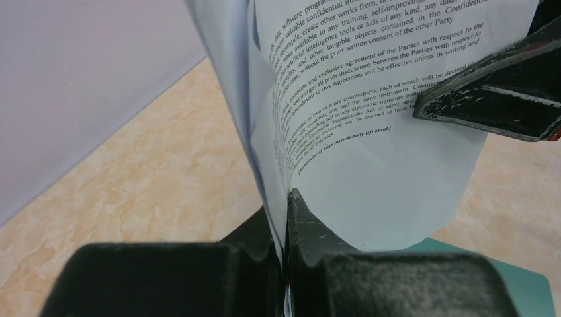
- the surface at (464, 97) depth: 6.1 inches
- depth reading for the surface at (17, 233): 14.2 inches
- the surface at (470, 57) distance from viewpoint: 5.9 inches
